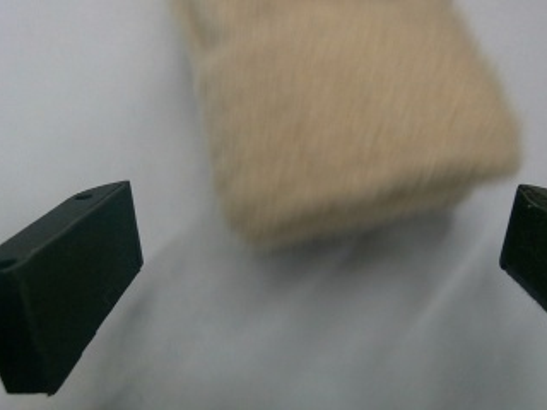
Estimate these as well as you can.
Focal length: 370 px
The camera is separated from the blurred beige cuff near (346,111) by 0.085 m.
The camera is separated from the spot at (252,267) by 0.114 m.
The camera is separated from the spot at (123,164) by 0.127 m.
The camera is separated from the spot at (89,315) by 0.071 m.
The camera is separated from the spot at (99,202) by 0.074 m.
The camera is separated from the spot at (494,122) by 0.084 m.
